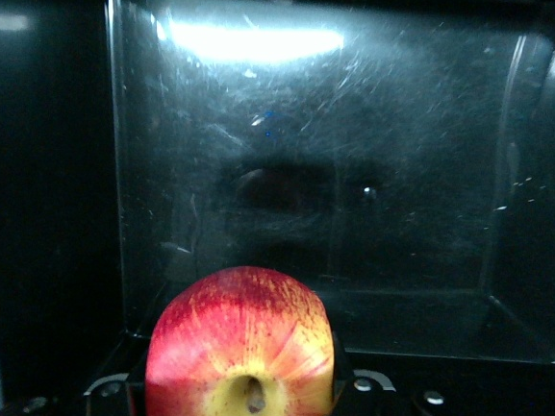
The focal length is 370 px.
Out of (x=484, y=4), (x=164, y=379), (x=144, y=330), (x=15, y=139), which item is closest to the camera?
(x=164, y=379)

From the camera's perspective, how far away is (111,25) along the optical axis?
0.646 ft

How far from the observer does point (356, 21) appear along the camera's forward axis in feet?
0.646

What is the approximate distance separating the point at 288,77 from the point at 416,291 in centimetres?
15.6

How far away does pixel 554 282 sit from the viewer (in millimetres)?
240

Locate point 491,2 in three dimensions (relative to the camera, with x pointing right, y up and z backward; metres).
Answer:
(0.111, 0.106, -0.193)

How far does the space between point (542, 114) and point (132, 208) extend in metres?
0.245

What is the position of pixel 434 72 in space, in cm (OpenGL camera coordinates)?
(8.6, 7.4, -20.5)

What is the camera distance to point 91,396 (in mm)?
109

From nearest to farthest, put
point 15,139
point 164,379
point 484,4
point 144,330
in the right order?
point 164,379 < point 15,139 < point 484,4 < point 144,330

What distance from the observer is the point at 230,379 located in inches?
4.80

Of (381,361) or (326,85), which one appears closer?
(326,85)

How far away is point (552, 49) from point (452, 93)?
55 mm

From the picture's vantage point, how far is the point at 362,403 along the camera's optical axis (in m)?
0.104

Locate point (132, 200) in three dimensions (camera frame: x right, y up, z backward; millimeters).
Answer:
(-89, 5, -226)

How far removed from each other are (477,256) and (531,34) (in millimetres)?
128

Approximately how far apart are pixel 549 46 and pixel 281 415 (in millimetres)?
226

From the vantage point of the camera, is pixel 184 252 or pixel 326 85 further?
pixel 184 252

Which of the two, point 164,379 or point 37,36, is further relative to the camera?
point 37,36

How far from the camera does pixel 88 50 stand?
18.1 centimetres

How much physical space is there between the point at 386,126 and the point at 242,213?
0.322 feet

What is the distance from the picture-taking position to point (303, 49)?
0.201 m

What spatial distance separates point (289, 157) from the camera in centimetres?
21.8
